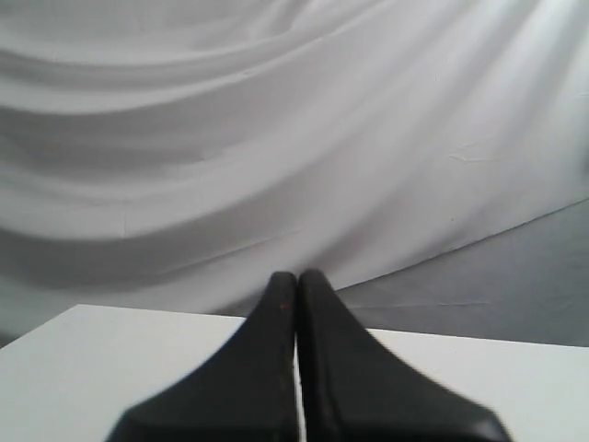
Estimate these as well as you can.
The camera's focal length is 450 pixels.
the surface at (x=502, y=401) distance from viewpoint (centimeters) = 55
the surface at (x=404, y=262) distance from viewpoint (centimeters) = 126
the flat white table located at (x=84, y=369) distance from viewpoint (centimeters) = 63
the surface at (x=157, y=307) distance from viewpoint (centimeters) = 135
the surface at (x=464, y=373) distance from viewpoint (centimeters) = 61
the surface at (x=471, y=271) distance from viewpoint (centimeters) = 125
